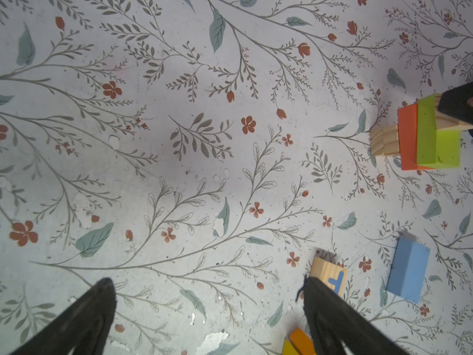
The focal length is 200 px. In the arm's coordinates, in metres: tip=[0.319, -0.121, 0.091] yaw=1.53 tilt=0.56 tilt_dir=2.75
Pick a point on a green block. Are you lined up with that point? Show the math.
Green block: at (438, 143)
Spot straight below the gripper: (189, 241)
Offset right in the picture ≈ 0.214 m
Offset up in the picture ≈ 0.081 m
Picture right, in the arm's axes = (cos(yaw), sin(yaw)) = (cos(1.53), sin(1.53)) = (0.041, 0.999)
Picture up, in the arm's axes = (-sin(yaw), cos(yaw)) = (-0.999, 0.041)
Move = offset right * picture right + offset up * picture up = 0.214 * (0.041, 0.999) + 0.081 * (-0.999, 0.041) = (-0.072, 0.217) m
Target = tip + move = (0.319, -0.121) + (-0.072, 0.217) = (0.247, 0.096) m
Distance to move = sqrt((-0.072)^2 + 0.217^2) = 0.229 m
Lined up (within 0.02 m)? 0.229 >= 0.02, so no
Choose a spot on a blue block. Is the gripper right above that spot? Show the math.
Blue block: at (406, 277)
Spot straight below the gripper: (189, 241)
Offset right in the picture ≈ 0.238 m
Offset up in the picture ≈ -0.047 m
Picture right, in the arm's axes = (cos(yaw), sin(yaw)) = (cos(1.53), sin(1.53)) = (0.041, 0.999)
Picture up, in the arm's axes = (-sin(yaw), cos(yaw)) = (-0.999, 0.041)
Move = offset right * picture right + offset up * picture up = 0.238 * (0.041, 0.999) + (-0.047) * (-0.999, 0.041) = (0.057, 0.236) m
Target = tip + move = (0.319, -0.121) + (0.057, 0.236) = (0.376, 0.115) m
Distance to move = sqrt(0.057^2 + 0.236^2) = 0.243 m
Lined up (within 0.02 m)? 0.243 >= 0.02, so no
